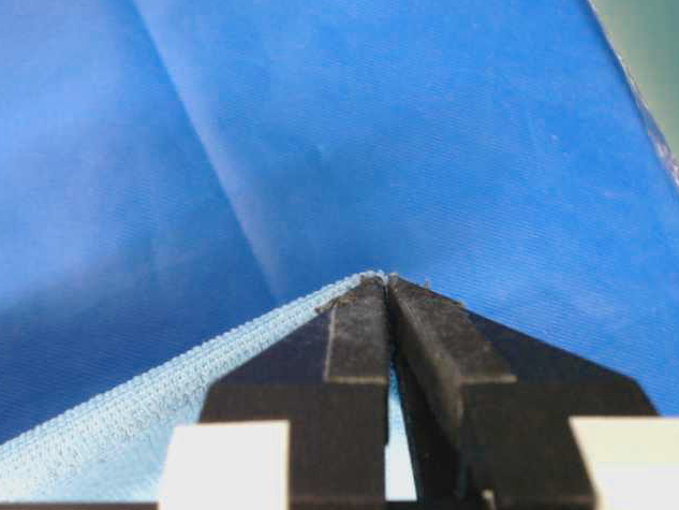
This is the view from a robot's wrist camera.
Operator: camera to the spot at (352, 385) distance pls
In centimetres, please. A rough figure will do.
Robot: 9 centimetres.
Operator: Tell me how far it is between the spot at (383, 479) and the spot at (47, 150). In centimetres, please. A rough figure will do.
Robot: 20 centimetres.
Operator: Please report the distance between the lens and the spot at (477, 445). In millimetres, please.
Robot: 88 millimetres.
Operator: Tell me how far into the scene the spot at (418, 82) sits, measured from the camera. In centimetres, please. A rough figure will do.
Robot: 27 centimetres.
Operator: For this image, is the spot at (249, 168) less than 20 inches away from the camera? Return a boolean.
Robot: True
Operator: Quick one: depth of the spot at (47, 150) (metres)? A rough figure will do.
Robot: 0.24 metres.
